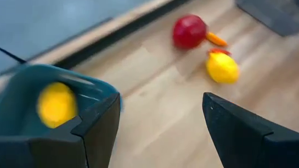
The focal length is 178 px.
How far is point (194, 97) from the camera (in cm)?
35.2
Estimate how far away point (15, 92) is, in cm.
22.4
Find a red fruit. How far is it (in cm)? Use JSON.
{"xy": [190, 31], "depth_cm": 32.6}
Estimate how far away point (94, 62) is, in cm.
32.0
